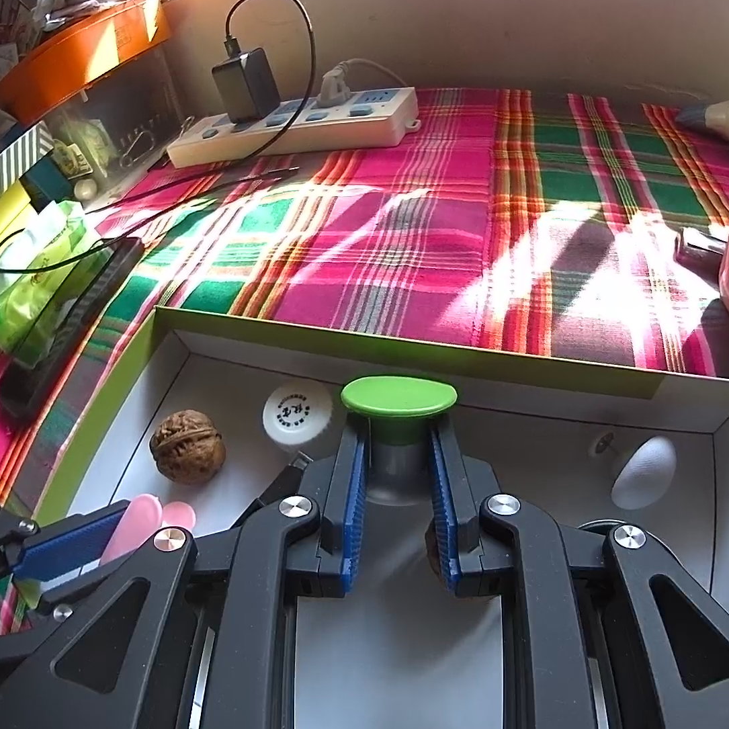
In the camera image, which one lacks the other on its left side: the green cap at 379,394 or the walnut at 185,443?
a. the green cap b. the walnut
b. the walnut
Which thirds line would the walnut have to cross the centre of the frame to reach: right or left?
a. left b. right
b. right
